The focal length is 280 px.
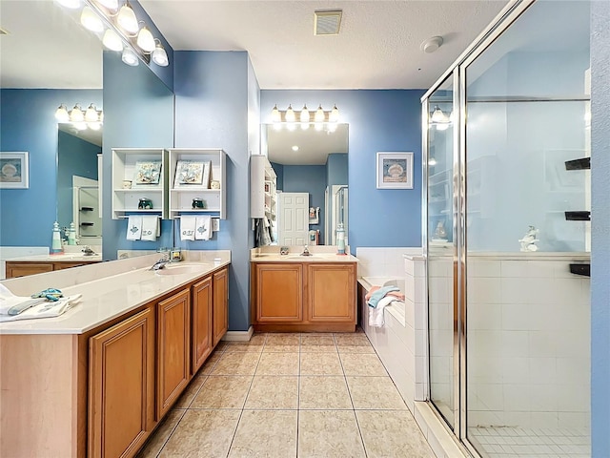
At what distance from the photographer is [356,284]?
3.14 metres

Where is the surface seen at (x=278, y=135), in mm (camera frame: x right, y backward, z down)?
(-334, -3555, -1196)

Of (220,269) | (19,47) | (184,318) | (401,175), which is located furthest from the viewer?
(401,175)

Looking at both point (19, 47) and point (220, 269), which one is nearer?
point (19, 47)

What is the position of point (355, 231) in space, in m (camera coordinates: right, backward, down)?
(0.64, -3.54, 0.03)

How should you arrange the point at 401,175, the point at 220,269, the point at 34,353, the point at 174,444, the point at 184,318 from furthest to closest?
the point at 401,175
the point at 220,269
the point at 184,318
the point at 174,444
the point at 34,353

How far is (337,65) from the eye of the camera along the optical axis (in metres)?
3.01

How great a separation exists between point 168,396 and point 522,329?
2141mm

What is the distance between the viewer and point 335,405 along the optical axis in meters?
1.82

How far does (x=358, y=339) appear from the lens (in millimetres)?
2924

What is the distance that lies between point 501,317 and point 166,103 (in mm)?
3268

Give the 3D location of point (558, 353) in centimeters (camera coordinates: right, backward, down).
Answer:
(152, -167, 75)

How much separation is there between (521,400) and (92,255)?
2747 mm

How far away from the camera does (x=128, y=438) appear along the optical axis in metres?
1.21

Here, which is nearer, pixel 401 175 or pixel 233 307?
pixel 233 307

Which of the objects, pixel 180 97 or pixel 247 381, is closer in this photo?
pixel 247 381

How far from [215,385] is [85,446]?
115 centimetres

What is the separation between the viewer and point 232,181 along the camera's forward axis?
9.41 feet

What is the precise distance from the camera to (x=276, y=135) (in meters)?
3.56

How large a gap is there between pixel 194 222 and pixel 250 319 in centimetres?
116

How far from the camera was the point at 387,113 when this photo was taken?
3.54 metres

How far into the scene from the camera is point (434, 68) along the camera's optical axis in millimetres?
3092

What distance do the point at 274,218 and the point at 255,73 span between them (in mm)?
1687
